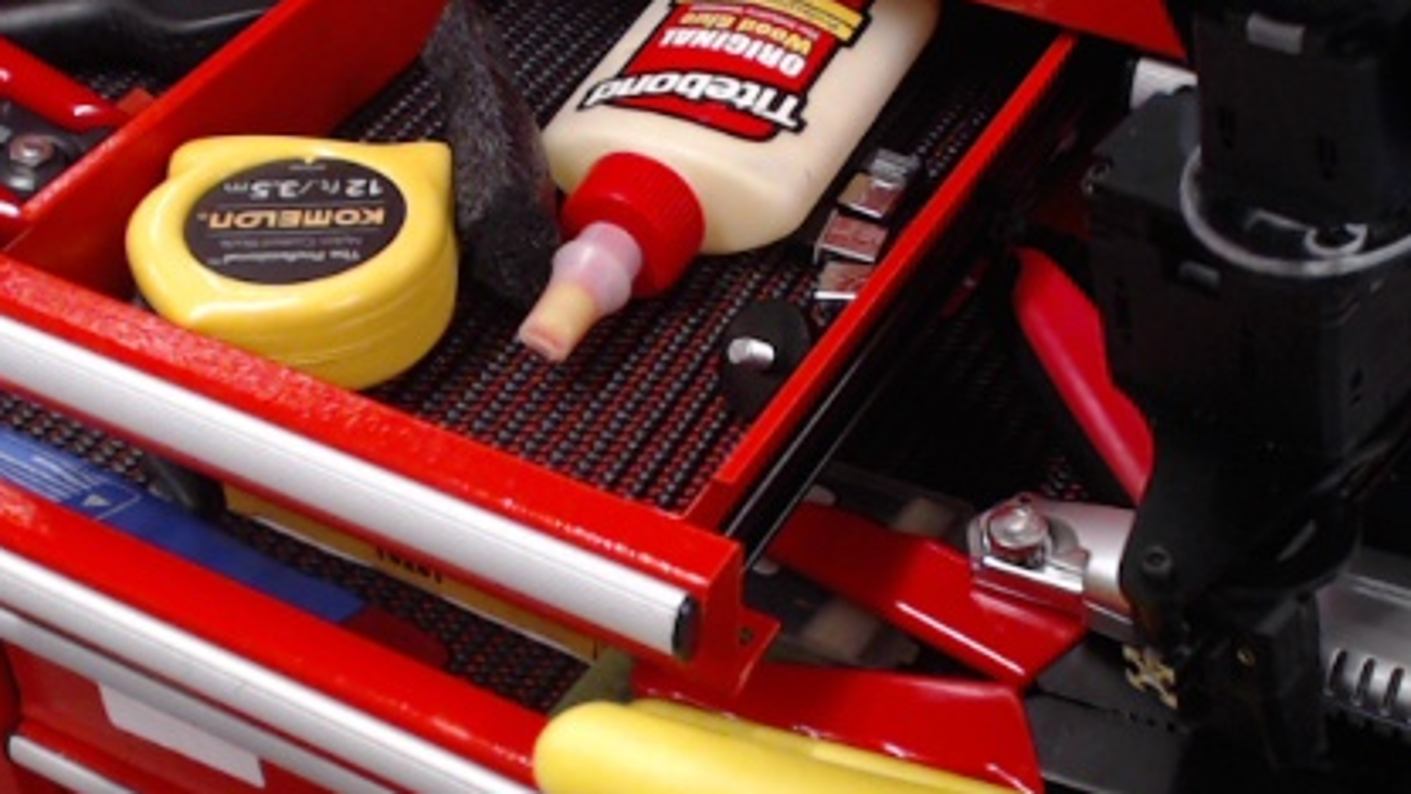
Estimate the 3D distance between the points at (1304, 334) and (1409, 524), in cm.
9.6
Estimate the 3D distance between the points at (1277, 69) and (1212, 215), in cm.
2.9
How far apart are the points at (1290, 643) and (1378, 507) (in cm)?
7.3
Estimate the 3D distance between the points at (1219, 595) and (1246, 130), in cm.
7.6
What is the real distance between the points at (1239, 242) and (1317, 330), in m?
0.02
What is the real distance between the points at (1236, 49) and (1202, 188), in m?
0.03
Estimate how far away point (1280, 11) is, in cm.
27.5
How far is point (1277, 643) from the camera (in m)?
0.33
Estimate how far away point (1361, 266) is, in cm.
28.9
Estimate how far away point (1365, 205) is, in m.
0.28
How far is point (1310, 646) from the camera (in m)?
0.34
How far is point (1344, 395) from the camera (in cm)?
31.2
